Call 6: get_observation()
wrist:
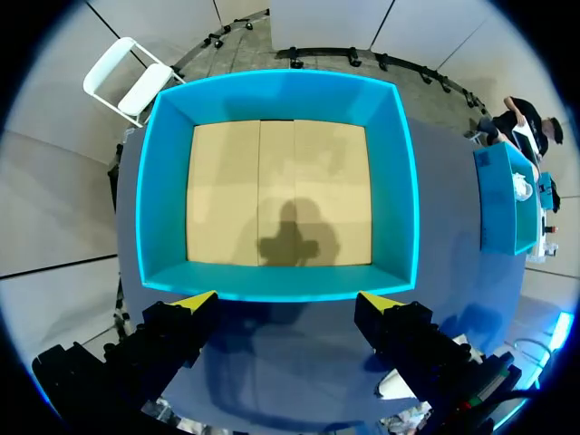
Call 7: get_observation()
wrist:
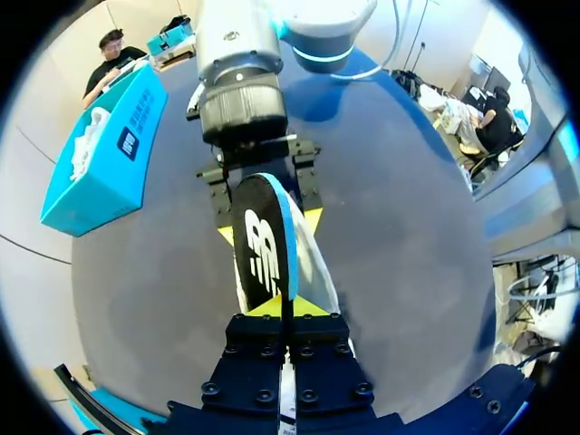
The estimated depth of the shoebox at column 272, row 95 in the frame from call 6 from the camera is 10.2 inches.
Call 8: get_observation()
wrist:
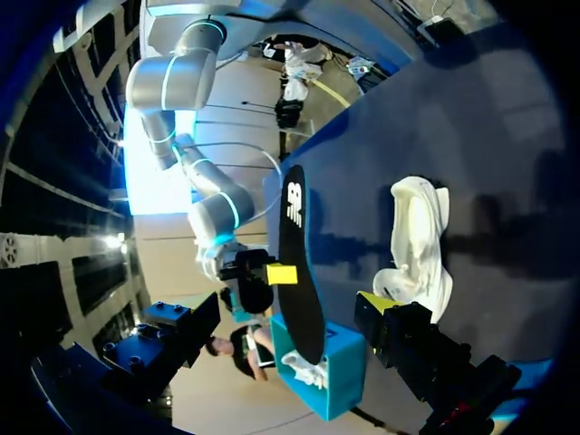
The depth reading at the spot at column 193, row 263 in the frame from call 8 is 79.0 inches.
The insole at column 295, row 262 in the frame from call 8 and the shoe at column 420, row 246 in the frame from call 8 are 7.5 inches apart.
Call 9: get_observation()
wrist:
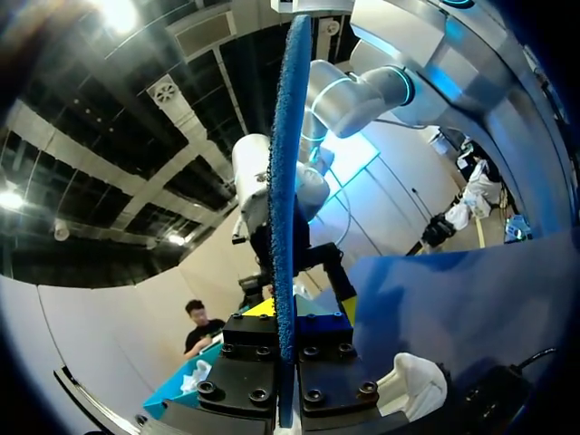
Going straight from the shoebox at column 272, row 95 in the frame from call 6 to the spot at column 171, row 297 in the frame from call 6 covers 17.5 inches.
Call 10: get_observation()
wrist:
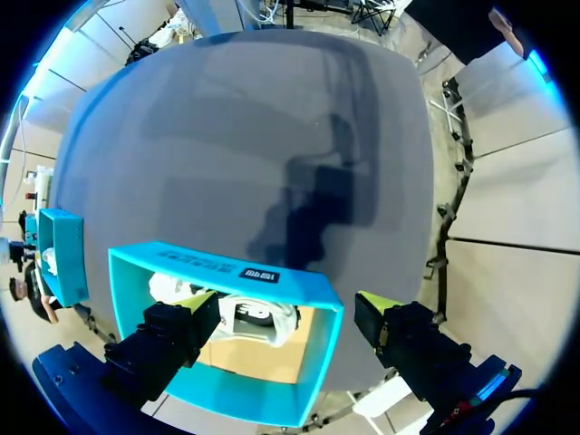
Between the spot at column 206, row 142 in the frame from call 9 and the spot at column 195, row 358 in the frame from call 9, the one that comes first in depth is the spot at column 195, row 358 in the frame from call 9.
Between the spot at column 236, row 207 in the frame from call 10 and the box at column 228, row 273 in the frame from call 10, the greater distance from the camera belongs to the spot at column 236, row 207 in the frame from call 10.
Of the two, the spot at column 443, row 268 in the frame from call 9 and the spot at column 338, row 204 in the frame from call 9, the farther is the spot at column 338, row 204 in the frame from call 9.
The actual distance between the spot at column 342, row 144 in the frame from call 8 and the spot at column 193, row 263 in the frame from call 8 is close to 82.0 inches.
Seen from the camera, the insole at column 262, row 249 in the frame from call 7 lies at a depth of 4.9 inches.
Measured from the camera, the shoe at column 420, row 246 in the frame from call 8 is 9.4 inches away.
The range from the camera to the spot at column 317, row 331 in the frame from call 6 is 13.5 inches.
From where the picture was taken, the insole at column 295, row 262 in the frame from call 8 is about 8.8 inches away.
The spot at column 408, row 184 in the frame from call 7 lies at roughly 10.6 inches from the camera.
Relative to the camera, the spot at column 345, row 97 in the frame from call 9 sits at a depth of 12.1 inches.
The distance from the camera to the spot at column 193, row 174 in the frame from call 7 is 11.3 inches.
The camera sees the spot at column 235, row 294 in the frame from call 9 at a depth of 90.9 inches.
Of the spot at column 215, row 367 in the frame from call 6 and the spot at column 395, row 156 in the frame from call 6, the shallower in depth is the spot at column 395, row 156 in the frame from call 6.
